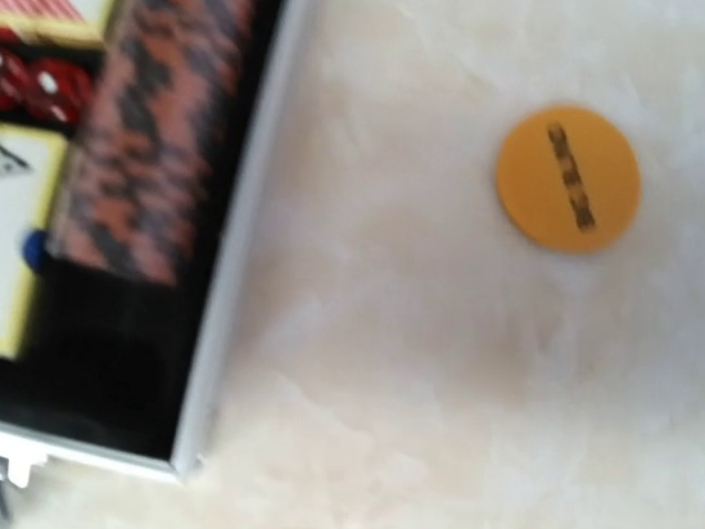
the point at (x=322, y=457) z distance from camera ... 8 inches
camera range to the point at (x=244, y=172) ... 7 inches
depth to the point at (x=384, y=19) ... 8 inches
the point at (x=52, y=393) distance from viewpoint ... 6 inches
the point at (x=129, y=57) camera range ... 6 inches
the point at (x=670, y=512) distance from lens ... 8 inches
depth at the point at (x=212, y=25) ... 7 inches
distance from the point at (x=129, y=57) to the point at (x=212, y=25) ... 1 inch
